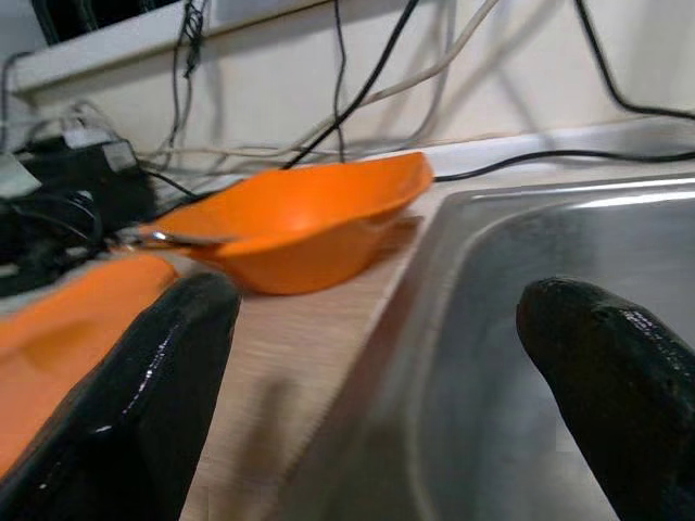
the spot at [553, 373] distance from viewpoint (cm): 8.9
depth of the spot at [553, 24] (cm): 38.7
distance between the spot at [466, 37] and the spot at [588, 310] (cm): 33.2
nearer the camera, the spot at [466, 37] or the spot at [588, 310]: spot at [588, 310]
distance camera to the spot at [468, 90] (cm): 43.5
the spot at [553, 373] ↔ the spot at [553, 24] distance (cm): 40.2
